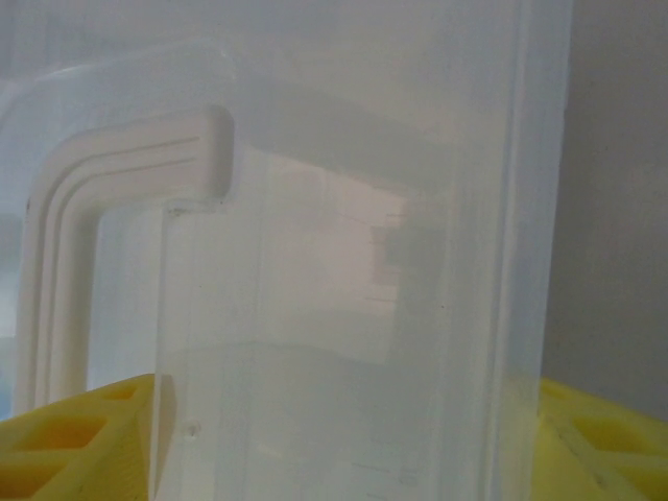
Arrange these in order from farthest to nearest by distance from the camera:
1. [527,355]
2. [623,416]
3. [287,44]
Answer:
[287,44], [527,355], [623,416]

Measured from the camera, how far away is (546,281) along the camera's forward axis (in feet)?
0.53

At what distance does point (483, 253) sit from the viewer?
172 mm

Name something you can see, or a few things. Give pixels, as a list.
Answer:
- moulded white handle (115, 177)
- case (346, 313)

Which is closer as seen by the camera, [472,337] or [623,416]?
[623,416]

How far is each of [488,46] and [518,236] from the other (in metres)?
0.08

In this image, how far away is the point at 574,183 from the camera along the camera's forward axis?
0.15 m

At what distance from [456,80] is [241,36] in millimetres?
110

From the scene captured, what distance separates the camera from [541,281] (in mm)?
162

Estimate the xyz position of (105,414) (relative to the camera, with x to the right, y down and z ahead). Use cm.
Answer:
(-4.1, 3.0, 7.3)

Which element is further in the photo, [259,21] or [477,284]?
[259,21]

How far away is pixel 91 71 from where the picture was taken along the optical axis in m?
0.24

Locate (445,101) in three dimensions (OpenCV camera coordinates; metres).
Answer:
(0.049, -0.065, 0.178)

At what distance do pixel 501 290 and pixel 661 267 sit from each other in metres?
0.05

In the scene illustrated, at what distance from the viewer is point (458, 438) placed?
2.86 inches

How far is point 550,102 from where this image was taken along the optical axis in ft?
0.53

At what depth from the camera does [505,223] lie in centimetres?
17.0

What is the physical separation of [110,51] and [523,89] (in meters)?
0.23
